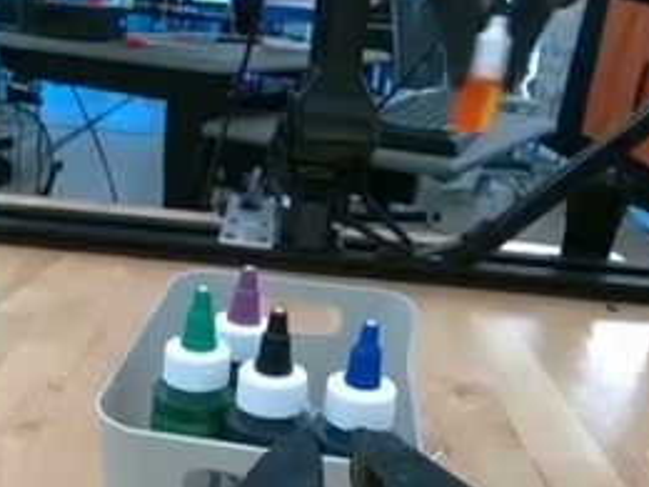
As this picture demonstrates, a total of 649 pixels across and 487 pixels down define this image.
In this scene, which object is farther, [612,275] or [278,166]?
[612,275]

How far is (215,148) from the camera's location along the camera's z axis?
1.100 metres

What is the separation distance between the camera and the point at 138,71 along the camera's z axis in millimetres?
1167

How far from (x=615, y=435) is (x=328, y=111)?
1.155ft

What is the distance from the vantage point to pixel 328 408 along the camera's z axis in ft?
1.037

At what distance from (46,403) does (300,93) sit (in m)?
0.356

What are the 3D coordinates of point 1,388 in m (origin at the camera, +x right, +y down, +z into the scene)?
(-0.200, 0.089, 0.478)

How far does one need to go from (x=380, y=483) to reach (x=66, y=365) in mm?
469

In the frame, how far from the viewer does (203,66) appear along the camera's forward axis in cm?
114.0

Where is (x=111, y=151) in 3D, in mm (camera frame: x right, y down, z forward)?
(-894, -382, 3349)

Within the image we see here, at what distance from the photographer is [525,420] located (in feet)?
1.712

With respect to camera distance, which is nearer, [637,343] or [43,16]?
[637,343]

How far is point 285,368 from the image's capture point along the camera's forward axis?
31.2cm

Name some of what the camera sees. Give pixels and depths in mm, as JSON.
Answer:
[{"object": "orange-tinted bottle", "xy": [478, 83], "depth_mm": 359}]

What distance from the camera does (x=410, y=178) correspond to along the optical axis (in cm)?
105.8

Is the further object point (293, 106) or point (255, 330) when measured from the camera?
point (293, 106)

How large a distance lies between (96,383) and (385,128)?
26.26 inches

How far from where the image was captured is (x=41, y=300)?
618mm
